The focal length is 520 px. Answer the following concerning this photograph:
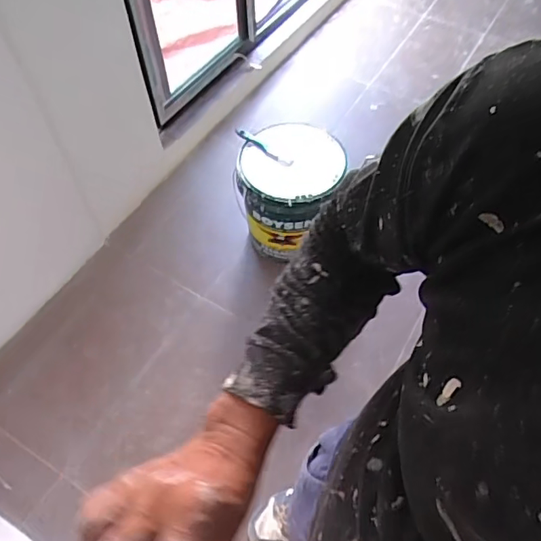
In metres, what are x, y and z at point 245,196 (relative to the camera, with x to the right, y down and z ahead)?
(-0.075, -0.223, 1.574)

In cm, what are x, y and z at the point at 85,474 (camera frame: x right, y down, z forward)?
(-49.7, 54.9, 144.3)

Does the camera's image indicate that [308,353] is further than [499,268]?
Yes

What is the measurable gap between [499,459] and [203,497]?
0.602 ft

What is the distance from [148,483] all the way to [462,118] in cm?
28.1

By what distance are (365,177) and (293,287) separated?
0.344 ft

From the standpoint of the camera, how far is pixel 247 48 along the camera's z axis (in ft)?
7.83

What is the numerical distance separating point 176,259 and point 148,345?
0.35 meters

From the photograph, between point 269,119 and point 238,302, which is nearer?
point 238,302

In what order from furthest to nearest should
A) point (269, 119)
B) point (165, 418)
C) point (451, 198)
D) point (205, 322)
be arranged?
point (269, 119) → point (205, 322) → point (165, 418) → point (451, 198)

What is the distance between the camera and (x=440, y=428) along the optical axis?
9.65 inches

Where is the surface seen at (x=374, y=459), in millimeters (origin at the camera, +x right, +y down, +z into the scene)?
(70, 127, 358)

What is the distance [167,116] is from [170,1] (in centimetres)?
97.5

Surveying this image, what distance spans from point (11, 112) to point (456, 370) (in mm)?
1552

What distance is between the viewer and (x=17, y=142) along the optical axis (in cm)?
158.5

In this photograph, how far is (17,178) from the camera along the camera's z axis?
5.689 feet

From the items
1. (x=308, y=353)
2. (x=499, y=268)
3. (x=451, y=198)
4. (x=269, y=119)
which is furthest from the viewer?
(x=269, y=119)

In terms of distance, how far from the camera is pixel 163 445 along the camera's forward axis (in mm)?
1505

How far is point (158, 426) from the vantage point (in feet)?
4.96

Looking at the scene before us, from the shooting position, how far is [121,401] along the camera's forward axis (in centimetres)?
153.4

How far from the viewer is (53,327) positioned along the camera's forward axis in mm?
1669

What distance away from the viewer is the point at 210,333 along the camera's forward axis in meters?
1.69

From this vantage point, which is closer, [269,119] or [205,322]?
[205,322]
